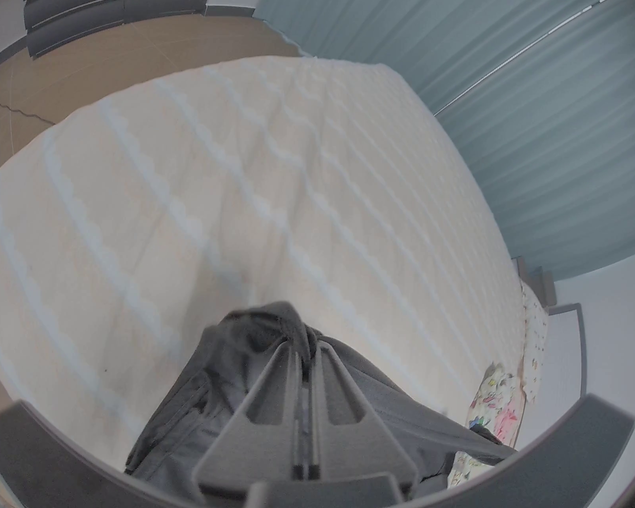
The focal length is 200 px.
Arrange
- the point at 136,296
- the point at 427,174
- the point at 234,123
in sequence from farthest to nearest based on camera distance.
the point at 427,174 > the point at 234,123 > the point at 136,296

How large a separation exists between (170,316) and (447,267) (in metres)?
0.490

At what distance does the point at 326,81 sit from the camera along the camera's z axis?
13.99 inches

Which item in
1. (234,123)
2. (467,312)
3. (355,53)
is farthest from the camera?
(355,53)

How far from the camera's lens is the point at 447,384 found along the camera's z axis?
0.331 m

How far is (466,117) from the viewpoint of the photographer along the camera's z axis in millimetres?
947

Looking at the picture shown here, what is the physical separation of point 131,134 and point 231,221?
146 mm

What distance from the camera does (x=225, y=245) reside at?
0.586 ft

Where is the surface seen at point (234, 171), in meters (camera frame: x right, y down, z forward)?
(-0.088, -0.087, 0.197)

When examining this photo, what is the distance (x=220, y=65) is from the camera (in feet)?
0.703

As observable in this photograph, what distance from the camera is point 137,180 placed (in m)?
0.141

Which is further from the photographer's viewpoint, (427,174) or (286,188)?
(427,174)

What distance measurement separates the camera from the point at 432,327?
0.330m

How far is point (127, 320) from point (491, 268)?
3.227 feet

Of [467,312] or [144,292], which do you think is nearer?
[144,292]

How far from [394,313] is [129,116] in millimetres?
413

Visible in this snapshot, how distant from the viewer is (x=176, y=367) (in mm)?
130

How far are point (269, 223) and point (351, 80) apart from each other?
1.649 ft

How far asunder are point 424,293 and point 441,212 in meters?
0.253

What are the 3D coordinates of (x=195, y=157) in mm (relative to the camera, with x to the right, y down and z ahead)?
(-126, -99, 177)

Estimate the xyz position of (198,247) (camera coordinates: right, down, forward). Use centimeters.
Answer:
(-10.5, -0.5, 16.4)

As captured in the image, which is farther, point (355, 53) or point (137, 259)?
point (355, 53)

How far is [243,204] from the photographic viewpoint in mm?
196
